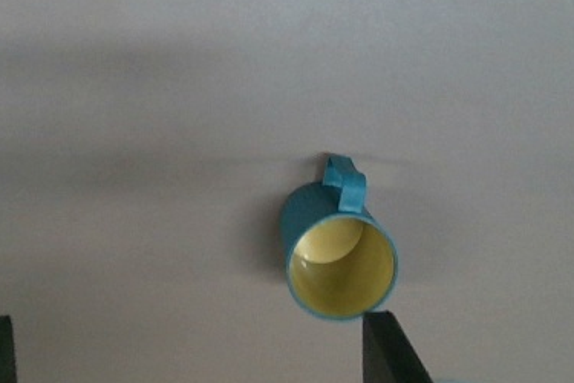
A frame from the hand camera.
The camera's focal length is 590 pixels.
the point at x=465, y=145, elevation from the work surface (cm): 0.0
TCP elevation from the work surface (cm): 33.9
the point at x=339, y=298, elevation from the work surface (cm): 6.4
